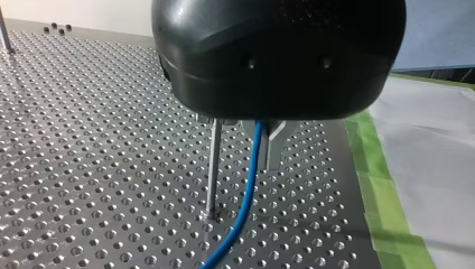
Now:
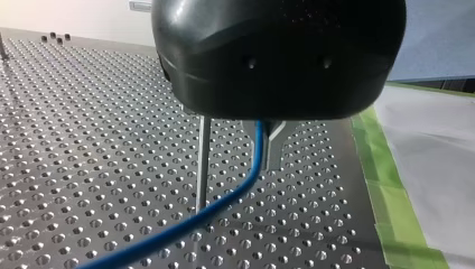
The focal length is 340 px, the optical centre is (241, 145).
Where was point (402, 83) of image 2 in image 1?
[394, 73]
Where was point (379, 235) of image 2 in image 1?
[368, 224]
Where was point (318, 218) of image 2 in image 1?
[315, 208]
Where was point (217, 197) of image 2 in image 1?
[224, 191]
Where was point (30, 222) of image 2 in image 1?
[60, 217]
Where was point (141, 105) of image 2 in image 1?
[148, 101]
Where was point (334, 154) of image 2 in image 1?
[328, 147]
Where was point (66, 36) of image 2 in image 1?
[67, 27]
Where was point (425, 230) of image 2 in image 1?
[408, 218]
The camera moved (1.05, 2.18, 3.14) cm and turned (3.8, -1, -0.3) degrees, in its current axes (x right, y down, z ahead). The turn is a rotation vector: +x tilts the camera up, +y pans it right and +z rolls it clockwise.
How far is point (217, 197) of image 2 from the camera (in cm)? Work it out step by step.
Match in image 1: (224, 191)
Lens distortion: small
Corrected for the turn = (224, 191) rotated by (-3.8, 1, 0.3) degrees = (229, 214)
Parallax in y = 214 − 197 = 17 px
Pixels from centre = 214 − 145 = 69 px
Depth = (focal length × move down − pixels from centre × move ahead) ÷ parallax = (340 × 2.18 − 69 × 3.14) ÷ 17 = (741.2 − 216.66) ÷ 17 = 524.54 ÷ 17 = 30.9 cm
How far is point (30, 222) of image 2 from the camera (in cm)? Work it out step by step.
Match in image 1: (60, 217)
Lens distortion: small
Corrected for the turn = (60, 217) rotated by (-3.8, 1, 0.3) degrees = (64, 239)
Parallax in x = 64 − 30 = 34 px
Pixels from centre = 64 − 241 = -177 px
Depth = (focal length × move right − pixels from centre × move ahead) ÷ parallax = (340 × 1.05 − (-177) × 3.14) ÷ 34 = (357 − (-555.78)) ÷ 34 = 912.78 ÷ 34 = 26.8 cm
